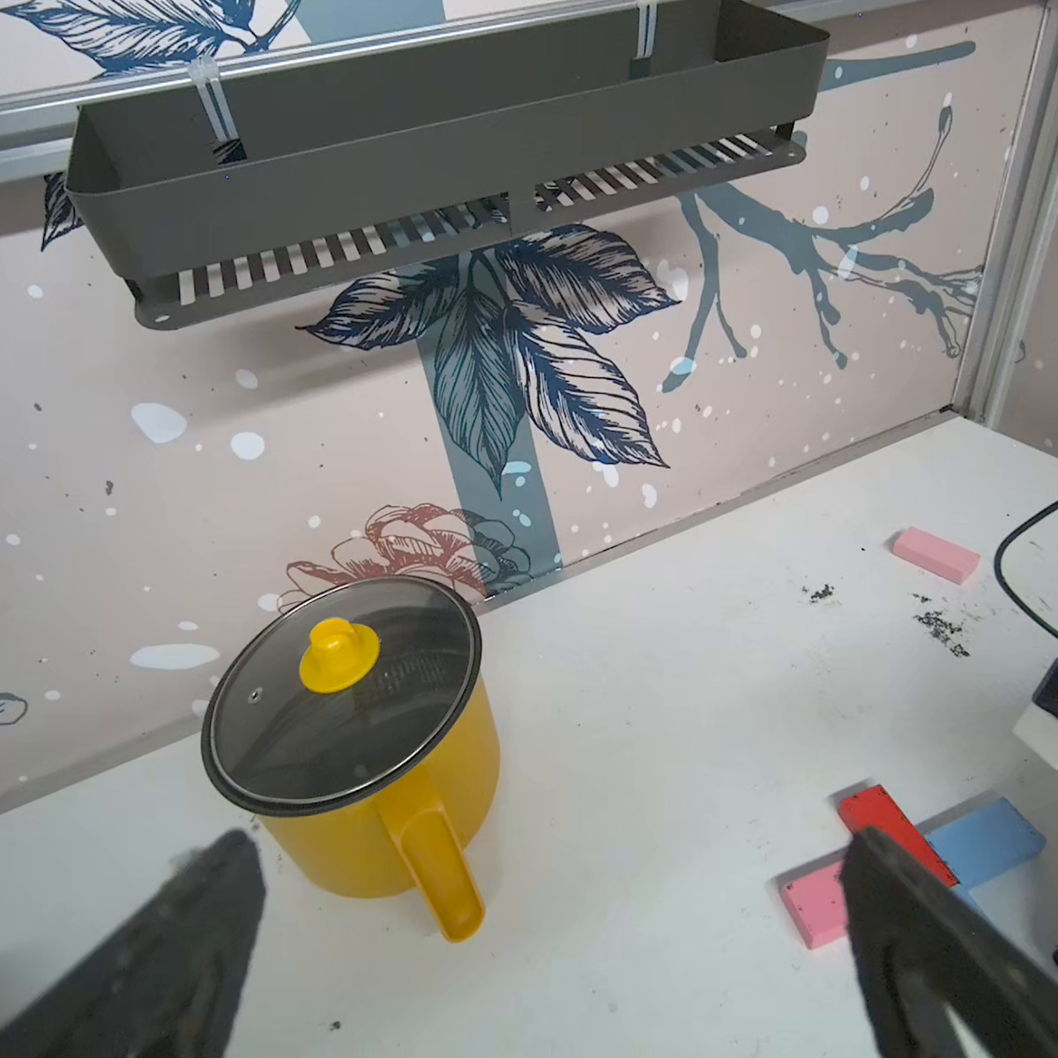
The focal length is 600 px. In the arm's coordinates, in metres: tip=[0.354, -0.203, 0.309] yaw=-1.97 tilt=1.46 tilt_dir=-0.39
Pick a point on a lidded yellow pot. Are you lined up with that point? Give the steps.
Lidded yellow pot: at (362, 761)
Spot straight below the gripper: below the image
Error right in the image ≈ -0.124 m
Error up in the image ≈ 0.150 m
Image right, in the arm's axes = (cos(yaw), sin(yaw)) = (cos(-1.97), sin(-1.97)) = (-0.389, -0.921)
Image up, in the arm's axes = (-sin(yaw), cos(yaw)) = (0.921, -0.389)
Move = error right · image right + error up · image up = -0.124 · (-0.389, -0.921) + 0.150 · (0.921, -0.389) = (0.186, 0.056) m
New position = tip + move = (0.354, -0.203) + (0.186, 0.056) = (0.540, -0.147) m
Distance to move = √(0.186² + 0.056²) = 0.194 m
Lined up (within 0.02 m)? 0.194 ≥ 0.02, so no
